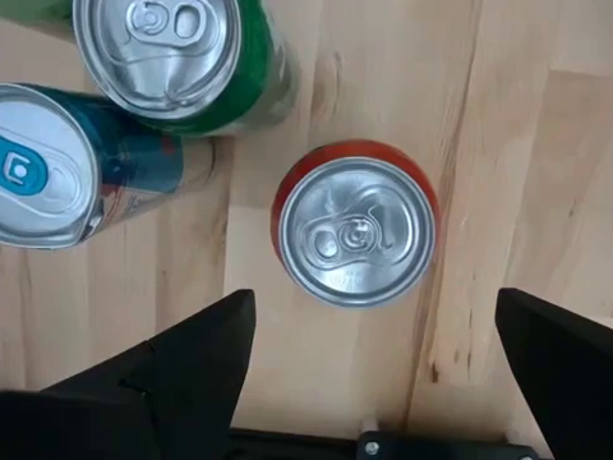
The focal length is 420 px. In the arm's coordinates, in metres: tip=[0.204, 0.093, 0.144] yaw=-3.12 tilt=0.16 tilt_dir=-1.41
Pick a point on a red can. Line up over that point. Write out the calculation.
Red can: pixel (356, 237)
Going straight down, the gripper lands at: (377, 265)
Offset right in the image ≈ -0.008 m
Offset up in the image ≈ 0.010 m
Image right, in the arm's axes = (cos(yaw), sin(yaw)) = (cos(-3.12), sin(-3.12)) = (-1.000, -0.022)
Image up, in the arm's axes = (-sin(yaw), cos(yaw)) = (0.022, -1.000)
Move = offset right × image right + offset up × image up = -0.008 × (-1.000, -0.022) + 0.010 × (0.022, -1.000) = (0.008, -0.010) m
New position = tip + move = (0.204, 0.093) + (0.008, -0.010) = (0.212, 0.083) m
Distance to move = √(0.008² + (-0.010)²) = 0.013 m
Lined up to begin with (within 0.02 m)? 0.013 < 0.02, so yes
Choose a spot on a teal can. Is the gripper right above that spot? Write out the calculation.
Teal can: pixel (26, 159)
Going straight down, the gripper lands at: (377, 265)
Offset right in the image ≈ -0.109 m
Offset up in the image ≈ 0.036 m
Image right, in the arm's axes = (cos(yaw), sin(yaw)) = (cos(-3.12), sin(-3.12)) = (-1.000, -0.022)
Image up, in the arm's axes = (-sin(yaw), cos(yaw)) = (0.022, -1.000)
Move = offset right × image right + offset up × image up = -0.109 × (-1.000, -0.022) + 0.036 × (0.022, -1.000) = (0.110, -0.034) m
New position = tip + move = (0.204, 0.093) + (0.110, -0.034) = (0.314, 0.059) m
Distance to move = √(0.110² + (-0.034)²) = 0.115 m
Lined up (within 0.02 m)? 0.115 ≥ 0.02, so no
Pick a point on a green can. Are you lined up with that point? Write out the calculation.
Green can: pixel (180, 53)
Going straight down, the gripper lands at: (377, 265)
Offset right in the image ≈ -0.062 m
Offset up in the image ≈ 0.068 m
Image right, in the arm's axes = (cos(yaw), sin(yaw)) = (cos(-3.12), sin(-3.12)) = (-1.000, -0.022)
Image up, in the arm's axes = (-sin(yaw), cos(yaw)) = (0.022, -1.000)
Move = offset right × image right + offset up × image up = -0.062 × (-1.000, -0.022) + 0.068 × (0.022, -1.000) = (0.063, -0.067) m
New position = tip + move = (0.204, 0.093) + (0.063, -0.067) = (0.267, 0.026) m
Distance to move = √(0.063² + (-0.067)²) = 0.092 m
Lined up (within 0.02 m)? 0.092 ≥ 0.02, so no
